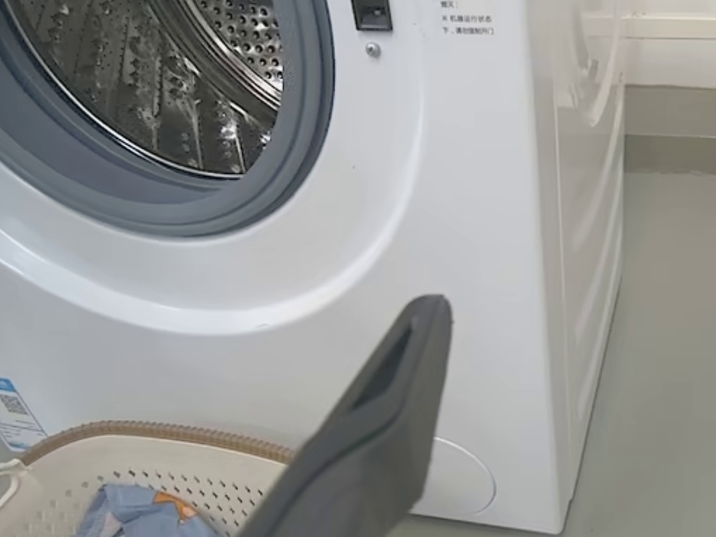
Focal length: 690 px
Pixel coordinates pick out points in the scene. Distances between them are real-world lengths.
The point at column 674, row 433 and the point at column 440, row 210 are 0.40 m apart.
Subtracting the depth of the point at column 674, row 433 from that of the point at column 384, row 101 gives -0.24 m.
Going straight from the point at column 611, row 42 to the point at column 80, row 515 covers 0.62 m.
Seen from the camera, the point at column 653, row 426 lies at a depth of 0.68 m.
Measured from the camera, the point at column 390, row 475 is 0.08 m away.
